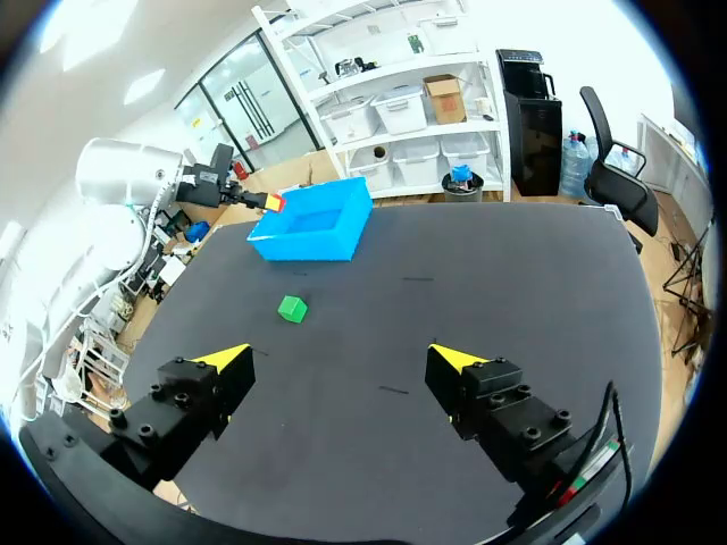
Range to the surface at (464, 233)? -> Approximately 360 mm.
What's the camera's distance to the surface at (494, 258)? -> Approximately 304 mm.
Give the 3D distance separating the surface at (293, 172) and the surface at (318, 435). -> Approximately 3250 mm.
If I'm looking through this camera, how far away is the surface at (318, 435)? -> Approximately 233 mm.
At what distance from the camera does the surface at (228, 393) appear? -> Approximately 83 mm.
